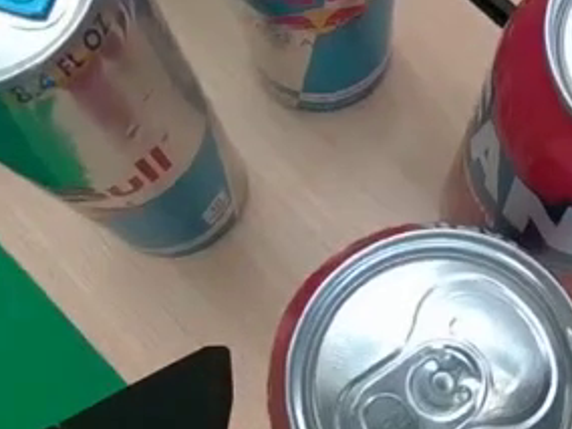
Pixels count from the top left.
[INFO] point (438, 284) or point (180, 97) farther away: Point (180, 97).
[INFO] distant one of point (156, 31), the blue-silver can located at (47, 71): Point (156, 31).
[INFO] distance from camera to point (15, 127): 13 centimetres.
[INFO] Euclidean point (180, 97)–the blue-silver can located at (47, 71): 5 centimetres.
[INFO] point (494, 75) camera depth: 14 centimetres.
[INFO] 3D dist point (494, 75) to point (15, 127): 9 centimetres.
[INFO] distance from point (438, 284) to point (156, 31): 8 centimetres.
